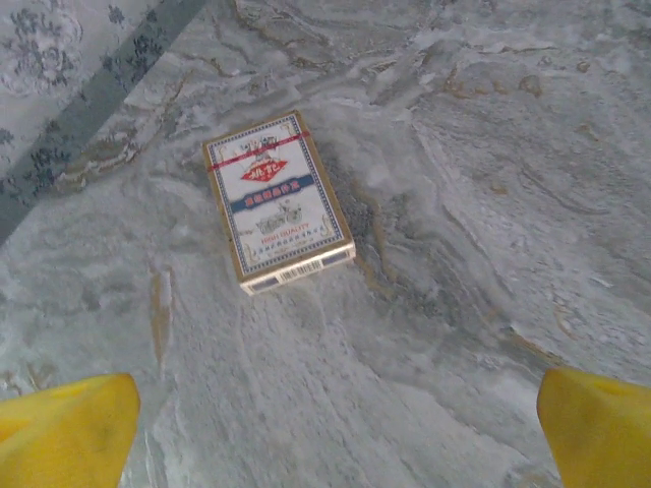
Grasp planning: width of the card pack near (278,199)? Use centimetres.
Around 5.8cm across.
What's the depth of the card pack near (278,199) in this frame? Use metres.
It's 0.208m away.
